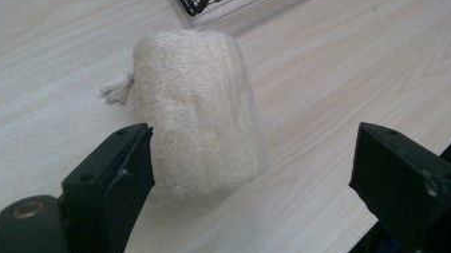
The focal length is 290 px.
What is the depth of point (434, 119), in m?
0.28
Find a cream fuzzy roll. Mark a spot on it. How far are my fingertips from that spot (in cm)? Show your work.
Where the fingertips would meet: pixel (249, 141), depth ≈ 11.4 cm
Cream fuzzy roll: pixel (192, 98), depth ≈ 12.9 cm
Forward = object depth − fingertip depth = 12.9 − 11.4 = 1.5 cm
Right of the fingertips ≈ -2.4 cm
Down from the fingertips ≈ -1.8 cm
Distance = √(forward² + right² + down²) = √(1.5² + (-2.4)² + (-1.8)²) = 3.4 cm
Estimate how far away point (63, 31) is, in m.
0.17
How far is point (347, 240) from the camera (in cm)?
22.2
